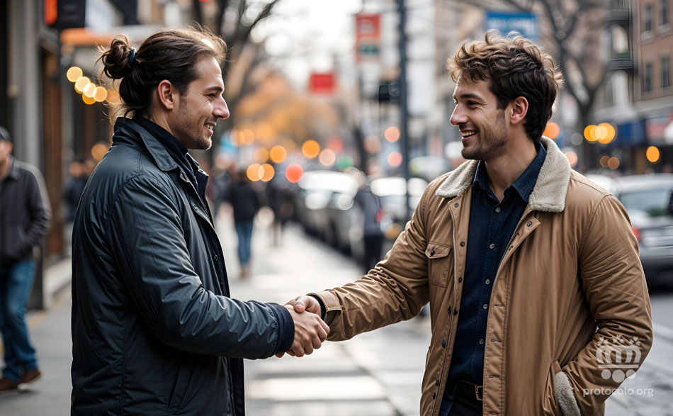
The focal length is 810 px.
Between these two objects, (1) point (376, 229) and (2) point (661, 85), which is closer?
(1) point (376, 229)

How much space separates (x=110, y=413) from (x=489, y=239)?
1.43m

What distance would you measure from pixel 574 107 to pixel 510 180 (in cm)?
4420

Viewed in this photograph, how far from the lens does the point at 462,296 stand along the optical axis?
296cm

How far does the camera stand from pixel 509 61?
2928mm

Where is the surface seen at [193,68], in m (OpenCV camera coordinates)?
(-0.49, -0.48, 2.79)

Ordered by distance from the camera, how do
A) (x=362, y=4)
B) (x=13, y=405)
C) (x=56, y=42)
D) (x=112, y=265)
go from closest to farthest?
(x=112, y=265), (x=13, y=405), (x=56, y=42), (x=362, y=4)

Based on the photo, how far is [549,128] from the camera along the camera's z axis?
2672cm

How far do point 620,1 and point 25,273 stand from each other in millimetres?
16030

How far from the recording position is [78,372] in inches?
103

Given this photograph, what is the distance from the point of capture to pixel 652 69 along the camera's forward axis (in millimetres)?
21453

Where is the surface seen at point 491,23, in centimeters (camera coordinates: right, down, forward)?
(242, -286, 1263)

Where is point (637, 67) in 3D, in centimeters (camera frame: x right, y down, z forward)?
(687, -320, 1858)

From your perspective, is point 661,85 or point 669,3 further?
point 661,85

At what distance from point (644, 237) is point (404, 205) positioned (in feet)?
12.4

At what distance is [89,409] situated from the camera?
2566 mm

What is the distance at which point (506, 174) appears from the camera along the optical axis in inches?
119

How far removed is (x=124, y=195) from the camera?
2.54m

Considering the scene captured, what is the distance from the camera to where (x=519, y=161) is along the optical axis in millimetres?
3041

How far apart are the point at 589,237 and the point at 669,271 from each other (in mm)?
10069

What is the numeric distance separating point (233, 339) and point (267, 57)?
2878cm

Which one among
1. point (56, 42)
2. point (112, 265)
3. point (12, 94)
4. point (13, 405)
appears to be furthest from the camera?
point (56, 42)
